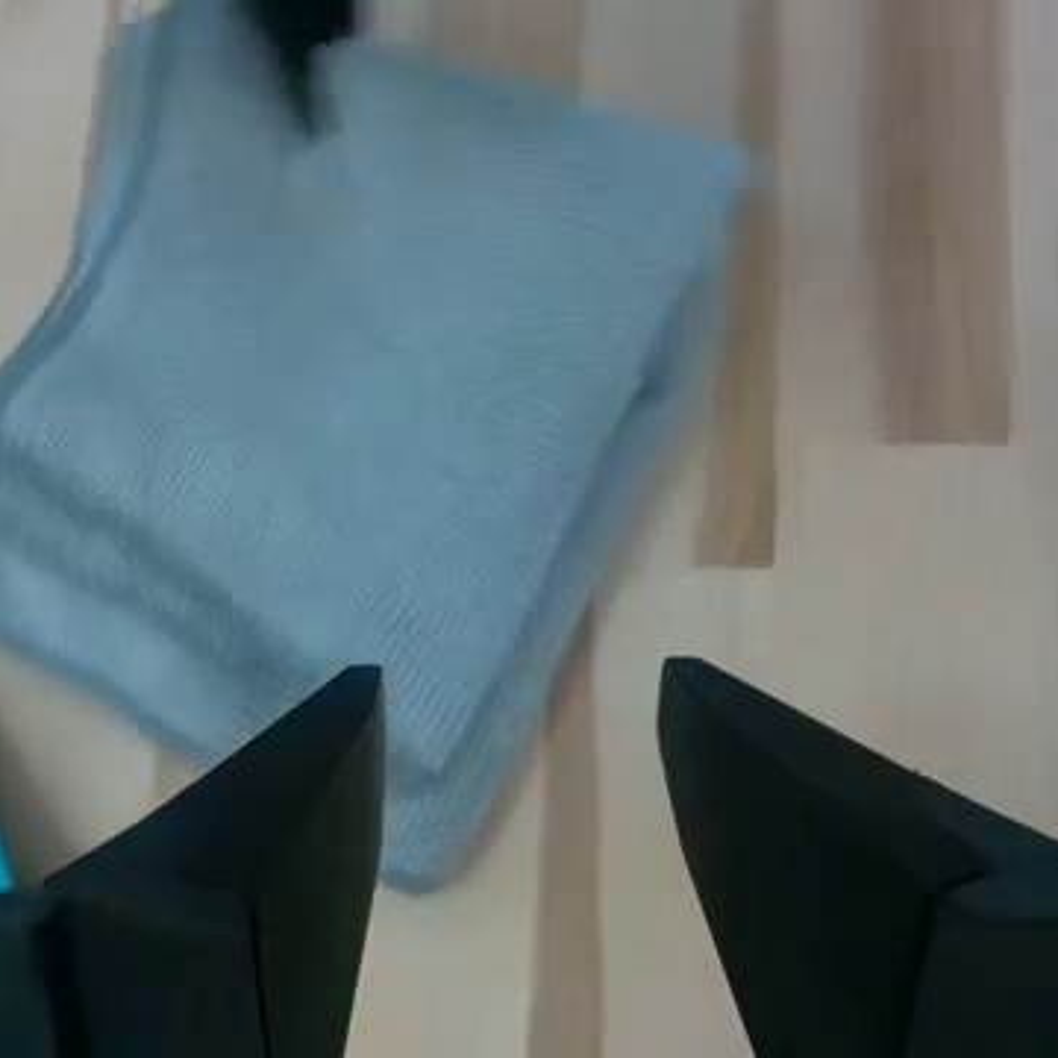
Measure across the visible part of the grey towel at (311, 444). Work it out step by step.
Actual span ≈ 16.9 cm
Edge pixels: (187, 748), (462, 76)
Span in pixels = √((462 - 187)² + (748 - 76)²) = 726 px
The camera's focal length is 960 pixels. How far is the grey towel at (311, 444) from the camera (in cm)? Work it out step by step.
Distance = focal length · actual span / span in pixels = 960 · 16.9 / 726 = 22.3 cm
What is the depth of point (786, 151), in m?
0.204
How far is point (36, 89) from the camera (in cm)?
26.5
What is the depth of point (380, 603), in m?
0.211
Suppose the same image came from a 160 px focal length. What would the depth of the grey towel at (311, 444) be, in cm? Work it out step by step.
Distance = focal length · actual span / span in pixels = 160 · 16.9 / 726 = 3.7 cm
